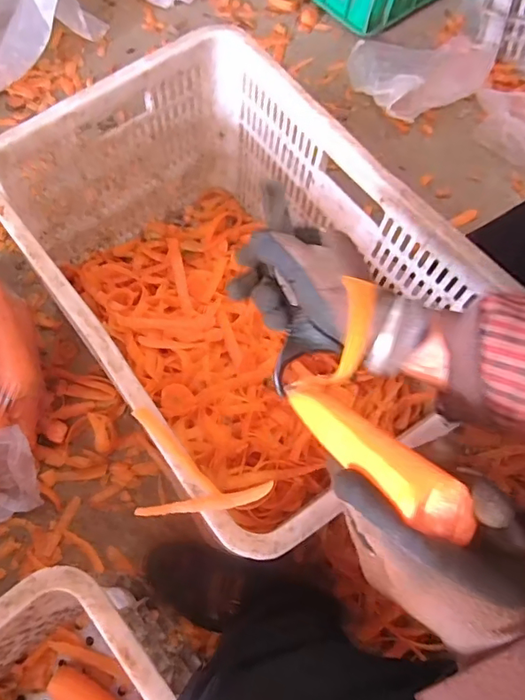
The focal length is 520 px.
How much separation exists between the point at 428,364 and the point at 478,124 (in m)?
0.755

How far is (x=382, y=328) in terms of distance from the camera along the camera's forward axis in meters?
0.378

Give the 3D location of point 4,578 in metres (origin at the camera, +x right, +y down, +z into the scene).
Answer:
(-0.333, 0.295, 0.607)

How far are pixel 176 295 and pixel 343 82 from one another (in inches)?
21.67

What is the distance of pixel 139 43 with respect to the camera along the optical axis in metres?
1.000

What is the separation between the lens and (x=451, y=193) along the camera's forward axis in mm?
916

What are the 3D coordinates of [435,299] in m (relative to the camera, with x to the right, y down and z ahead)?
(0.182, -0.052, 0.602)

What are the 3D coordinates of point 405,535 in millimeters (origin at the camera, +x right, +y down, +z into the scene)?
(76, 105, 295)

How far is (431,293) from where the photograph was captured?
1.977 feet

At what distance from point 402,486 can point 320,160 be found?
43.1cm

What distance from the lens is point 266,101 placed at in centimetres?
63.9

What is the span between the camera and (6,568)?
0.612 metres

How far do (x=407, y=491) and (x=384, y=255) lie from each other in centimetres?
38.0

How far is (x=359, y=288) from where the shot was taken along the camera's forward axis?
1.160ft

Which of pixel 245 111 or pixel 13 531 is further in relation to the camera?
pixel 245 111

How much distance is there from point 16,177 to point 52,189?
0.052 meters

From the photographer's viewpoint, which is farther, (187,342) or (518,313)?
(187,342)

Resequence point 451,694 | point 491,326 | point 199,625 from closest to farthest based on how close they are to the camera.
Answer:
point 451,694 < point 491,326 < point 199,625

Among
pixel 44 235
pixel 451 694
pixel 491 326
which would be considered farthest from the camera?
pixel 44 235

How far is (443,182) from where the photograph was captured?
92.3 cm

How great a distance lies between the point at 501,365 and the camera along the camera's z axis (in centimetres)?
34.5

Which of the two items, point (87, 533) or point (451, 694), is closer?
point (451, 694)

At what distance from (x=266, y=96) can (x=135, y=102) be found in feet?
0.511
